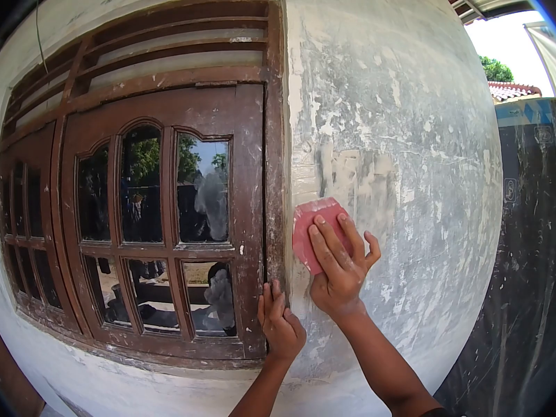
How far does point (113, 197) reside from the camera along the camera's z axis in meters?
0.342

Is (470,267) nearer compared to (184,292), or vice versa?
(184,292)

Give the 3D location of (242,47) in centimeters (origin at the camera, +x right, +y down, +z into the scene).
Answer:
(-7.6, -34.9, 35.9)

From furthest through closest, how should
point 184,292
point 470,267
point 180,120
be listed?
point 470,267
point 184,292
point 180,120

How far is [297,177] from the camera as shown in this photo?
1.178 feet

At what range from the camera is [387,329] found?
0.430 m

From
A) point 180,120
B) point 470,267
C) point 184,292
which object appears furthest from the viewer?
point 470,267

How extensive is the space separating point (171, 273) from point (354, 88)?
1.698 feet

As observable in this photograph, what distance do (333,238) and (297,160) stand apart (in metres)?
0.153

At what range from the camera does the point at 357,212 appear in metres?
0.384

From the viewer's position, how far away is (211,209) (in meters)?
0.388

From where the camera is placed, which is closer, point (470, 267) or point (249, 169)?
point (249, 169)

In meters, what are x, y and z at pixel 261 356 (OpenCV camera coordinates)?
(-0.039, 0.354, 0.419)

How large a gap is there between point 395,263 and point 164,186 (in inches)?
19.90

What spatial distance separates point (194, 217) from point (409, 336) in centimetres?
65.5

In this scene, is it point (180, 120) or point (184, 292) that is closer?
point (180, 120)

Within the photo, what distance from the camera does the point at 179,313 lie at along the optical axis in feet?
1.249

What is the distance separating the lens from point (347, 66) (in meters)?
0.351

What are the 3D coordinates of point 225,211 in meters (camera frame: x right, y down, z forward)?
(-0.098, 0.005, 0.393)

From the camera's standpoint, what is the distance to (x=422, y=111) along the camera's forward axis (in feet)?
1.282

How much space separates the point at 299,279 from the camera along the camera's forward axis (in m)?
0.378

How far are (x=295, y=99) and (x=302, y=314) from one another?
0.408 metres

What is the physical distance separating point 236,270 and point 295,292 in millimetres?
120
